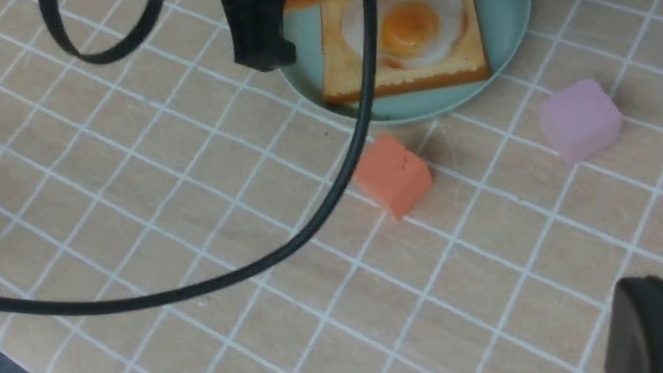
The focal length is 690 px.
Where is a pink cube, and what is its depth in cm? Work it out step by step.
Position in the image: (581, 119)
Opposite edges: (549, 141), (611, 100)
Span in the image = √((611 − 549)² + (141 − 100)²) = 74 px
Actual span ≈ 4.4 cm
Distance from the camera = focal length × actual span ÷ span in the image = 690 × 4.4 ÷ 74 = 41.0 cm
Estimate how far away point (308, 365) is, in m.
0.409
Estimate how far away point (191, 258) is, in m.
0.453
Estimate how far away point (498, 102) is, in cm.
45.8
